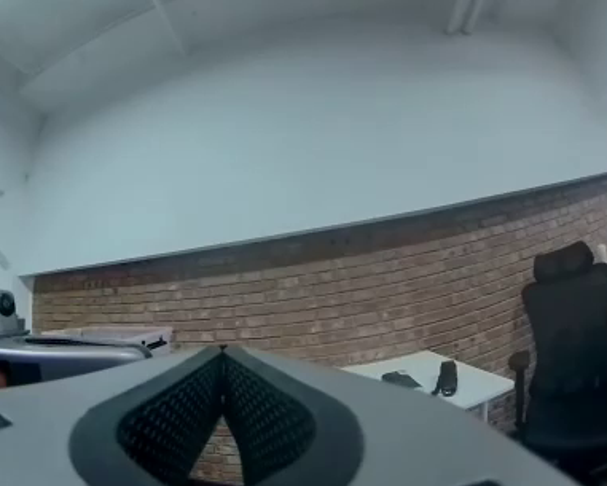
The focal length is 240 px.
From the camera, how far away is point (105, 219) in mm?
1124

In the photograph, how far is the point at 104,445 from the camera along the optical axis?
32 millimetres

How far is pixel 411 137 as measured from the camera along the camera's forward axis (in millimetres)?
1276

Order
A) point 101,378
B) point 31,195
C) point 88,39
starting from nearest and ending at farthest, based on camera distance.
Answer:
point 101,378 < point 88,39 < point 31,195

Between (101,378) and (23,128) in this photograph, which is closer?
(101,378)

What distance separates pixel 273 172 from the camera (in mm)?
1210

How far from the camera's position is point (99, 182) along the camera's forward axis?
3.853 feet

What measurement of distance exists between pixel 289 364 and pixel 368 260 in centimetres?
122.2

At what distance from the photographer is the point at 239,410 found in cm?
9.3

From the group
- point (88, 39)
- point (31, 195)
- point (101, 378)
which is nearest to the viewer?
point (101, 378)

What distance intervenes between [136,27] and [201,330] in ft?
7.254

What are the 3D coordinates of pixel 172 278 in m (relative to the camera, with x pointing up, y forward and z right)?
(-0.209, 1.213, -0.722)

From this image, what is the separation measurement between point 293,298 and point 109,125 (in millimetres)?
1790

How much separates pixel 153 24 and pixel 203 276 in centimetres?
190.4

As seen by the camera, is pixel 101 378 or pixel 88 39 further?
pixel 88 39

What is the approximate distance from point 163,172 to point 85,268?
35.56 inches

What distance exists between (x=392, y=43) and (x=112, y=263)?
7.755 feet

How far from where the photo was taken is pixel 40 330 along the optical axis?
1063 millimetres

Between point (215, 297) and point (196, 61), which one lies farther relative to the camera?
point (196, 61)

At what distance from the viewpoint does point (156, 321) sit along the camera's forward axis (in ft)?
3.795

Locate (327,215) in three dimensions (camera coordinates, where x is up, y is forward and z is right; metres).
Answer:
(0.127, 1.171, 0.115)

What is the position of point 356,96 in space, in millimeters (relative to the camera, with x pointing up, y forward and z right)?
(837, 1327, 348)

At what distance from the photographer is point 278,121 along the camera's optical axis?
50.28 inches
